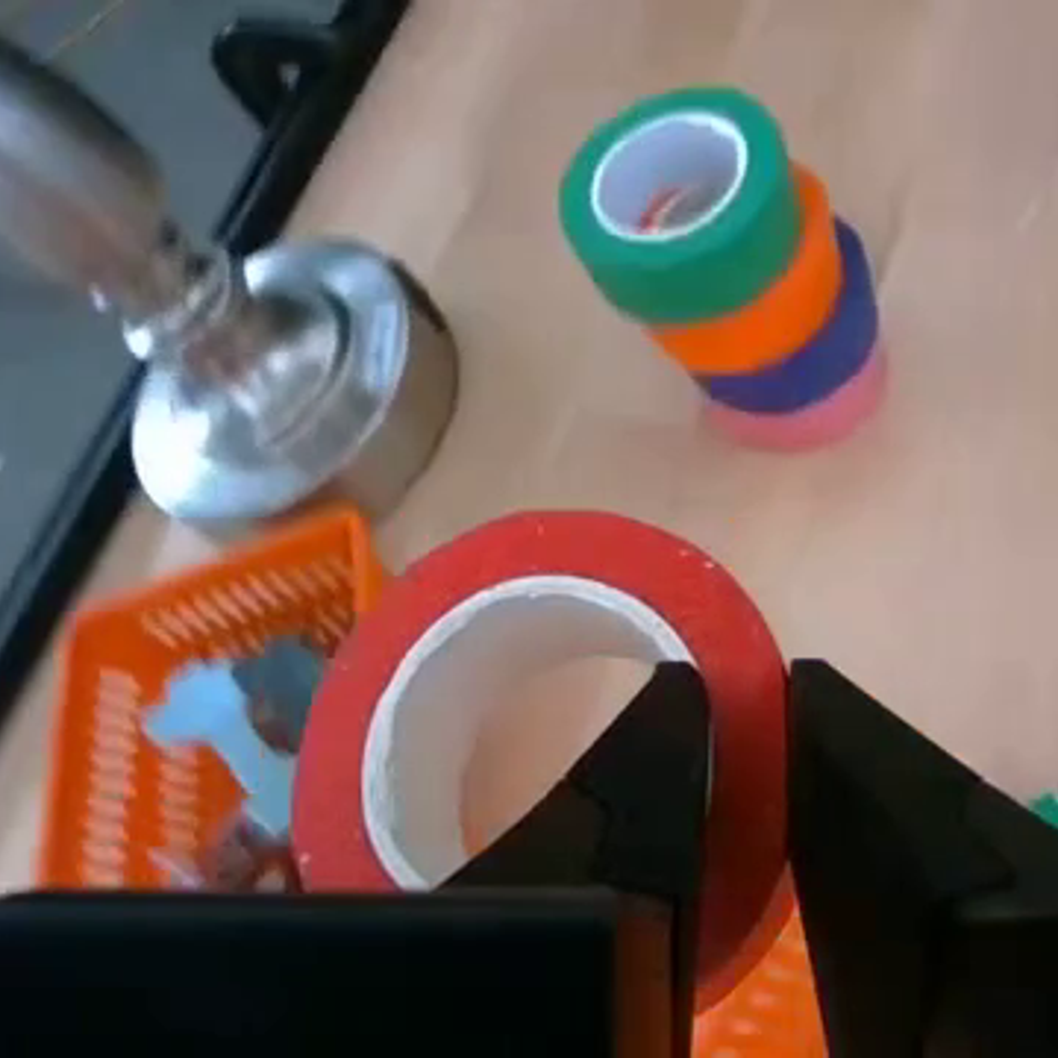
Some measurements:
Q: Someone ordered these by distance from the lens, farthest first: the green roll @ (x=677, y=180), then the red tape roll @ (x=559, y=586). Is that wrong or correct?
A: correct
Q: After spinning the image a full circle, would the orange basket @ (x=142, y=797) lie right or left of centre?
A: left
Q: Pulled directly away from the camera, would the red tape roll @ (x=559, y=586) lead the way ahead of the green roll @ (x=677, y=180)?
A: no
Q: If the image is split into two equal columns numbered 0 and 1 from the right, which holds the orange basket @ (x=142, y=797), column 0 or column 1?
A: column 1
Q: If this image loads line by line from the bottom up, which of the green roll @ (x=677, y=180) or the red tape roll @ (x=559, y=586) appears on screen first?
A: the red tape roll
